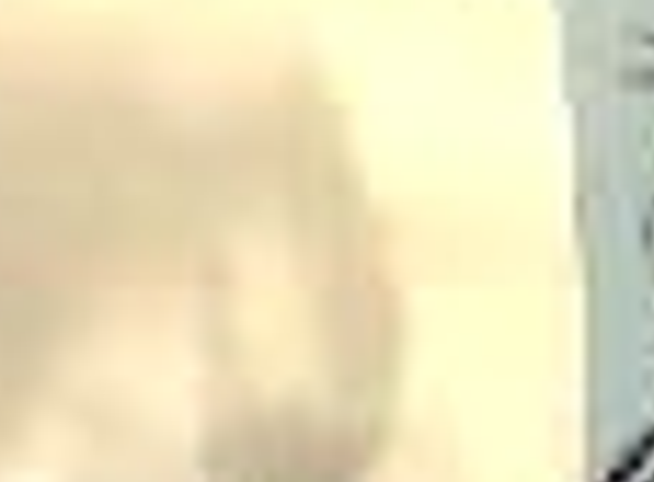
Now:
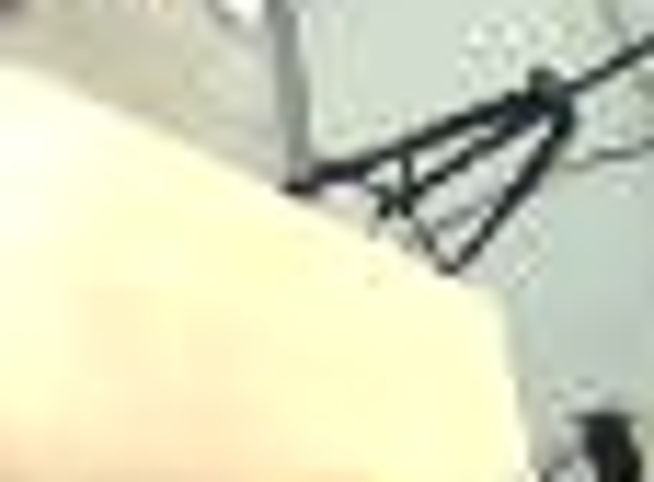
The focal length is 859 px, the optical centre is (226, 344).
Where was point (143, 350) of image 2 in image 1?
out of view
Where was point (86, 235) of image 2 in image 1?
out of view
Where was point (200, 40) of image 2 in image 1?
out of view
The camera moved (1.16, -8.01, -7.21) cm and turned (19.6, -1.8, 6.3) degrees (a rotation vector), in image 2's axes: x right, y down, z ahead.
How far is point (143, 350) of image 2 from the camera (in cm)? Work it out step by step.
Match in image 1: out of view, so can't triangulate
Depth ≈ 56.2 cm
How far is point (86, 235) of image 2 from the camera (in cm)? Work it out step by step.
Match in image 1: out of view, so can't triangulate
Depth ≈ 56.8 cm
